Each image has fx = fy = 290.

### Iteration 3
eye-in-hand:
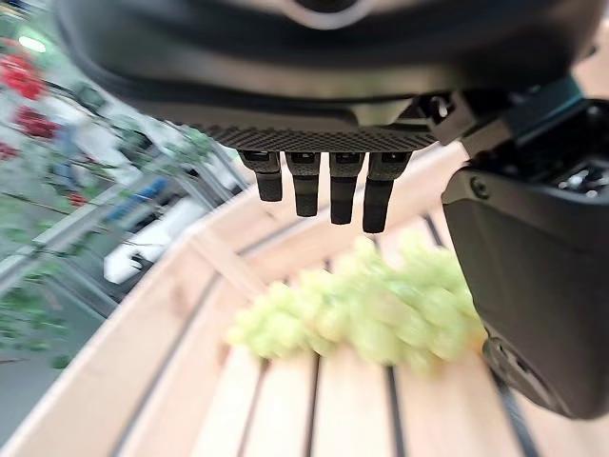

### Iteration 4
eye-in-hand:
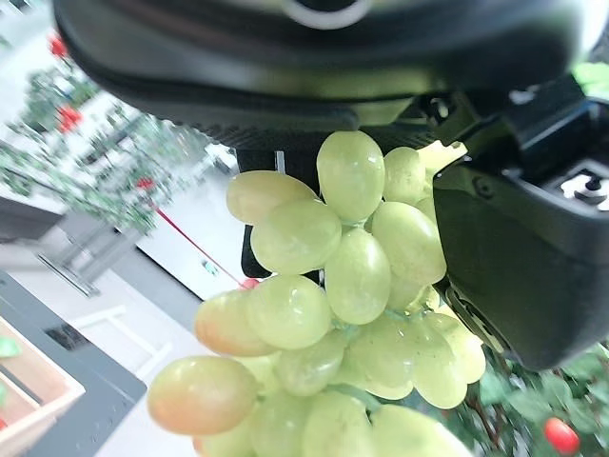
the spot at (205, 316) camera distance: 82 mm
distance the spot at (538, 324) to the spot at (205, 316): 83 mm
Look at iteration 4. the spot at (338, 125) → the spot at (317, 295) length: 44 mm
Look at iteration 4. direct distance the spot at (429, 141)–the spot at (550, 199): 39 mm
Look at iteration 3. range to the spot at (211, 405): 283 mm
